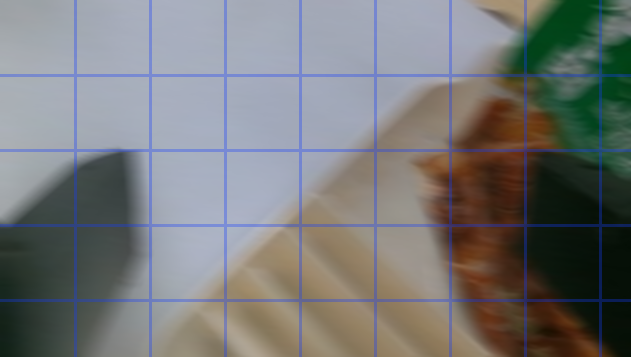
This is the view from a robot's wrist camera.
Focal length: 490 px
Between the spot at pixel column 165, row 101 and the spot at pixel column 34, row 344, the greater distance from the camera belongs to the spot at pixel column 165, row 101.
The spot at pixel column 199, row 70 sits 32.3 cm from the camera.
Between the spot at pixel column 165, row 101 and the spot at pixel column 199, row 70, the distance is 3.2 cm.
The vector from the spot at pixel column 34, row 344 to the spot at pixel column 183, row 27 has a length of 30.6 cm.
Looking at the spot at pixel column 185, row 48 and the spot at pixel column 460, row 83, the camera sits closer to the spot at pixel column 460, row 83.
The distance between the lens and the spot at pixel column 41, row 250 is 6.3 cm.
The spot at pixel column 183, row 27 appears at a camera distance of 33.7 cm.
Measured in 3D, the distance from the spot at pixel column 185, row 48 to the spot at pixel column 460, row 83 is 18.4 cm.
